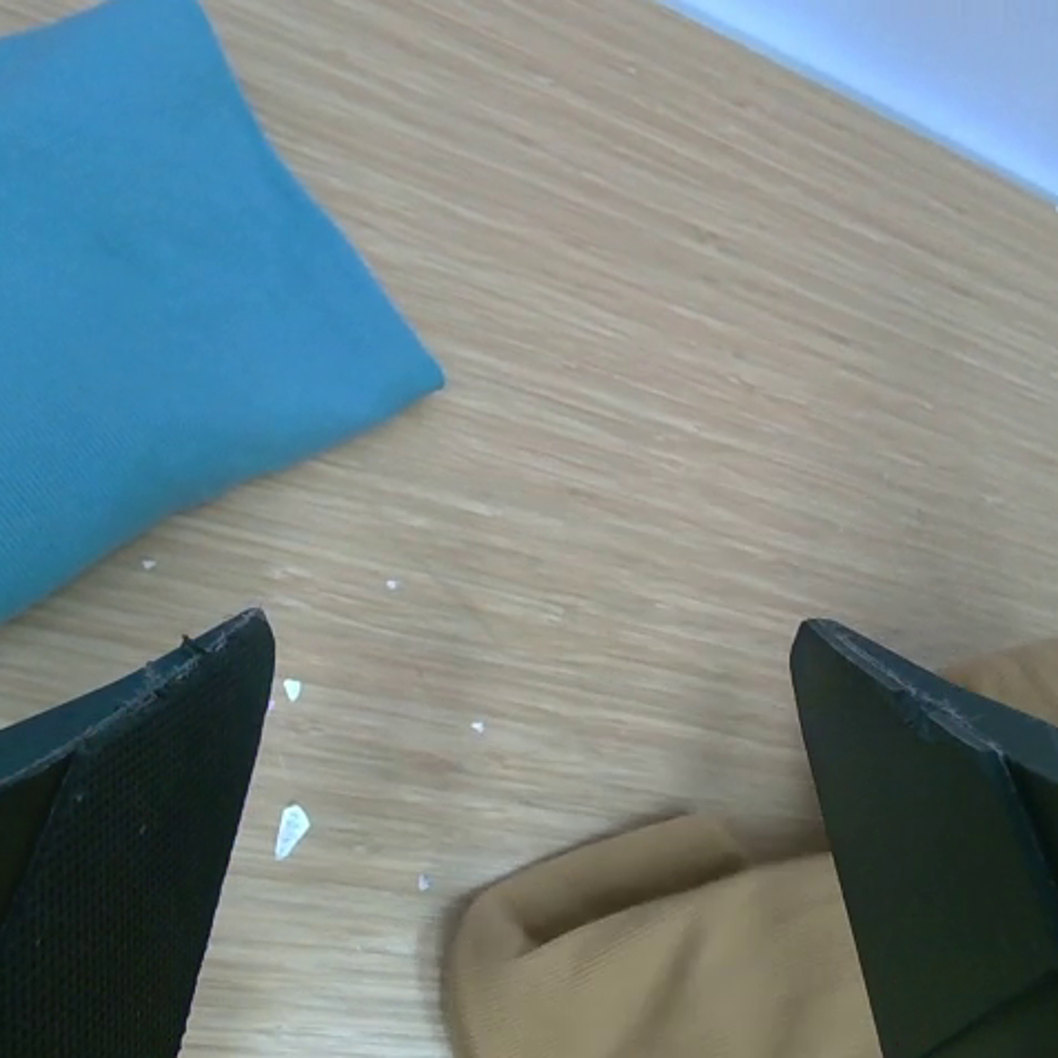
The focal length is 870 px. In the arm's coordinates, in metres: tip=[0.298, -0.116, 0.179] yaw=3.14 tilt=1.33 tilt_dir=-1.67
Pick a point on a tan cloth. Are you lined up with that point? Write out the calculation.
Tan cloth: pixel (644, 943)
Spot straight below the gripper: (349, 787)
Gap right in the image ≈ 0.105 m
Gap up in the image ≈ -0.048 m
Image right, in the arm's axes = (cos(yaw), sin(yaw)) = (cos(3.14), sin(3.14)) = (-1.000, 0.002)
Image up, in the arm's axes = (-sin(yaw), cos(yaw)) = (-0.002, -1.000)
Move = gap right × image right + gap up × image up = 0.105 × (-1.000, 0.002) + (-0.048) × (-0.002, -1.000) = (-0.105, 0.048) m
New position = tip + move = (0.298, -0.116) + (-0.105, 0.048) = (0.193, -0.068) m
Length of the move = √((-0.105)² + 0.048²) = 0.115 m
Lined up (within 0.02 m)? 0.115 ≥ 0.02, so no
